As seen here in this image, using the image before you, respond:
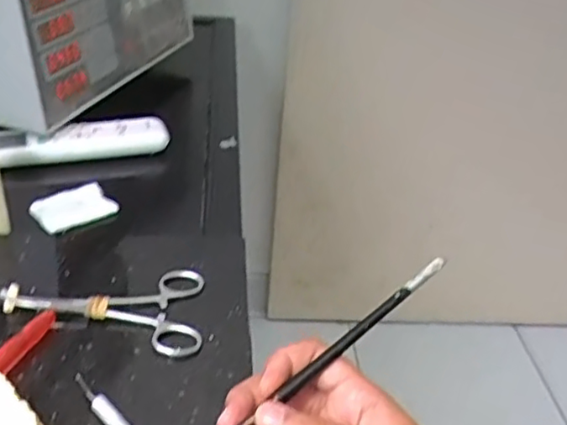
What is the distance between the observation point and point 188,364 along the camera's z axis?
367 mm

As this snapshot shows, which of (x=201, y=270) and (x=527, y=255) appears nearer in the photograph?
(x=201, y=270)

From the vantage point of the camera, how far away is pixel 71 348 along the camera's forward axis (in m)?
0.368

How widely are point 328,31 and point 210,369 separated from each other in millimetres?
718

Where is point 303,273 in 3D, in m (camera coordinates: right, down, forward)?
(0.046, 0.139, 1.474)

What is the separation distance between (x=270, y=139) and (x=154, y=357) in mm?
967

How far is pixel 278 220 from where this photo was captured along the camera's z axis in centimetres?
141.3

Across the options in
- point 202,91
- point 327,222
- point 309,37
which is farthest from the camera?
point 327,222

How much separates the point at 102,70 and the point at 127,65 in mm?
49

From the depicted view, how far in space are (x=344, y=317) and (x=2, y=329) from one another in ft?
3.844

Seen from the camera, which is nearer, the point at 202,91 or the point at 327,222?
the point at 202,91

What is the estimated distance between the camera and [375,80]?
1051mm

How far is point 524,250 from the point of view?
1.429 meters

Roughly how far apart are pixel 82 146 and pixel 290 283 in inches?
37.33

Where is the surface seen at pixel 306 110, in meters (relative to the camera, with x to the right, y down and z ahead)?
(0.043, -0.196, 1.239)

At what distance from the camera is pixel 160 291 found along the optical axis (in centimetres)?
40.8

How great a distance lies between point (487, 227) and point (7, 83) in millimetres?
1026

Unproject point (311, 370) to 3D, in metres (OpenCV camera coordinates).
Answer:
(0.013, 0.076, 0.308)

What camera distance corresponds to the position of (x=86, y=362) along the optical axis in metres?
0.358

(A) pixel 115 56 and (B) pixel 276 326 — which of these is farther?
(B) pixel 276 326

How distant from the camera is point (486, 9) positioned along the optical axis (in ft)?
1.878

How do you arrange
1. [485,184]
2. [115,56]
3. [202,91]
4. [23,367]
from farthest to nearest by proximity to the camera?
[485,184] → [202,91] → [115,56] → [23,367]

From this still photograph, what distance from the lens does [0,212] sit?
0.459m
